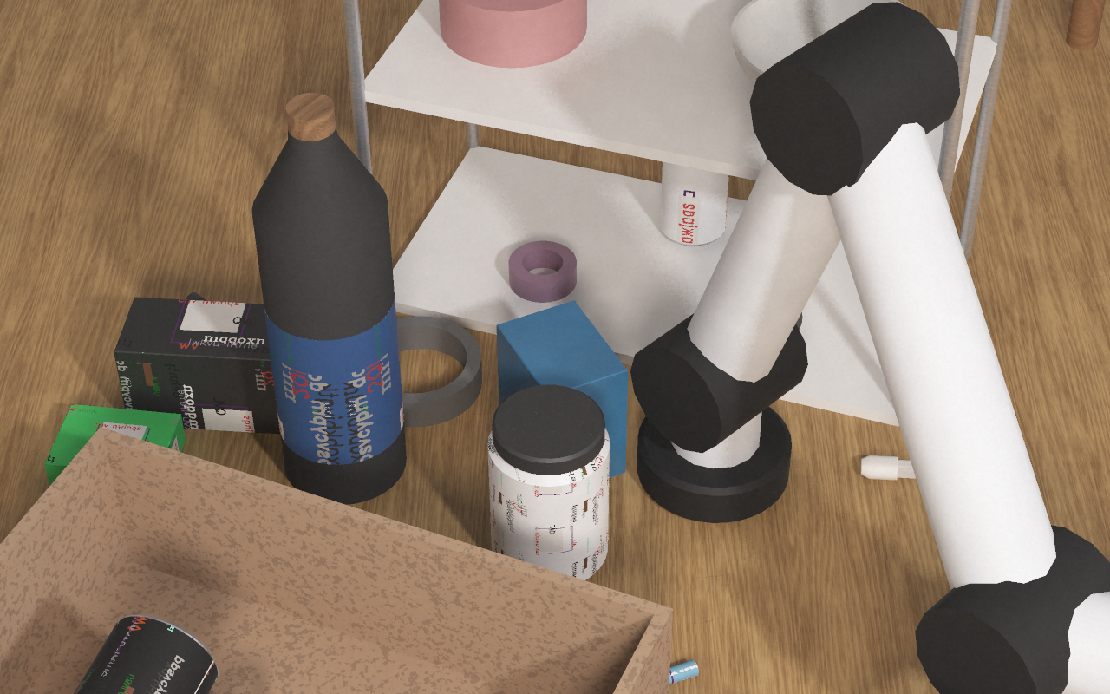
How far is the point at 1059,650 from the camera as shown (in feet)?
3.730

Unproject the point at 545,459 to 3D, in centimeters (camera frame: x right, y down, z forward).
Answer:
(-0.6, 7.2, 133.3)

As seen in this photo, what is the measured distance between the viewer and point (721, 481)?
1442 mm

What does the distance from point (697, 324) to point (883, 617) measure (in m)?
0.233

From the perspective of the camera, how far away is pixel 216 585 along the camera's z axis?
1.409 metres

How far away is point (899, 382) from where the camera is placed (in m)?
1.178

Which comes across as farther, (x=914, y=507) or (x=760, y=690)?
(x=914, y=507)

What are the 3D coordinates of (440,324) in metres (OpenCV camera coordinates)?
(-0.087, -0.017, 1.584)

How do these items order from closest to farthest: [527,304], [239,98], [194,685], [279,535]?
1. [194,685]
2. [279,535]
3. [527,304]
4. [239,98]

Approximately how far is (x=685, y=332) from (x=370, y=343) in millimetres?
211

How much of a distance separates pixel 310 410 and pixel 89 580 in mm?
185

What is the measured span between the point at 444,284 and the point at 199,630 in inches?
14.94

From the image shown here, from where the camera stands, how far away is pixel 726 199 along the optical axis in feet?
5.453

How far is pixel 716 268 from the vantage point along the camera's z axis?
1.347 metres

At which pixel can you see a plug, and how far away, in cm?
(885, 468), 148.3 cm

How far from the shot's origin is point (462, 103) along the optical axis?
1.487 meters

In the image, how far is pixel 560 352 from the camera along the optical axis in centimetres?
144.6

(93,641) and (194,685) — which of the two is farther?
(93,641)
